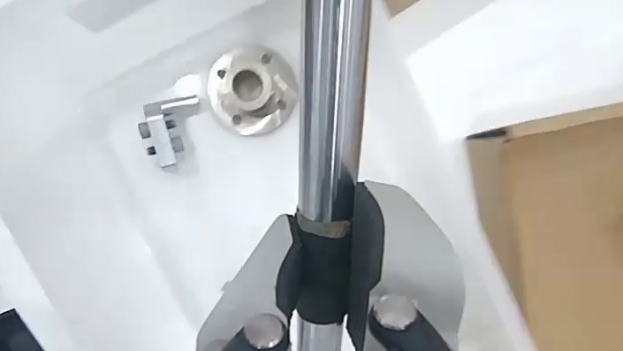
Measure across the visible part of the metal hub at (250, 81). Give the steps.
Real size ≈ 5.7 cm
Edges: (243, 47), (261, 133)
Size in the image = √((261 − 243)² + (133 − 47)²) = 88 px
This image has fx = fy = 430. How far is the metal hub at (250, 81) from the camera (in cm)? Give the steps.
Distance = focal length × real size / size in the image = 430 × 5.7 / 88 = 27.9 cm
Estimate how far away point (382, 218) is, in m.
0.104
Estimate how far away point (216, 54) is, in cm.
27.6
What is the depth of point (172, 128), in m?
0.280
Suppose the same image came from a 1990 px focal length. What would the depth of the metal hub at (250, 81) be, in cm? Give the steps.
Distance = focal length × real size / size in the image = 1990 × 5.7 / 88 = 128.9 cm
